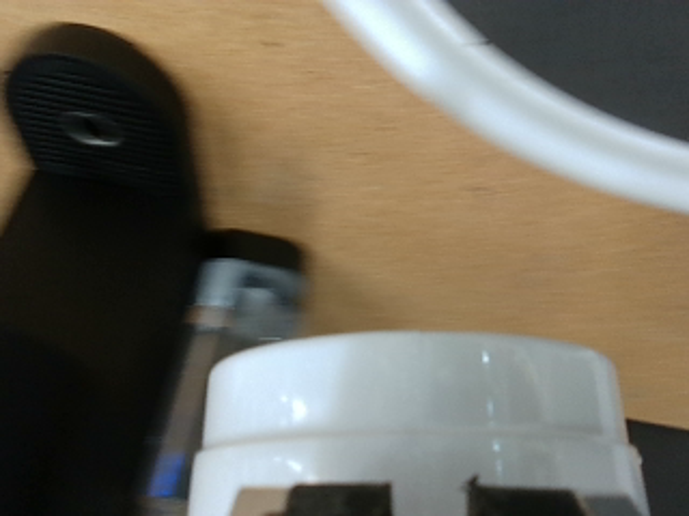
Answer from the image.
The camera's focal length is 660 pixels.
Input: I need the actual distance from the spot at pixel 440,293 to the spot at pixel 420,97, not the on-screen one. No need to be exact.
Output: ~21 cm
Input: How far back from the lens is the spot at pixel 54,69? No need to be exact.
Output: ~39 cm
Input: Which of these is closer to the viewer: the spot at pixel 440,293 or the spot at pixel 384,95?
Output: the spot at pixel 384,95
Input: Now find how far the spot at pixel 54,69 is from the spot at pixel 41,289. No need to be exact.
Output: ~13 cm
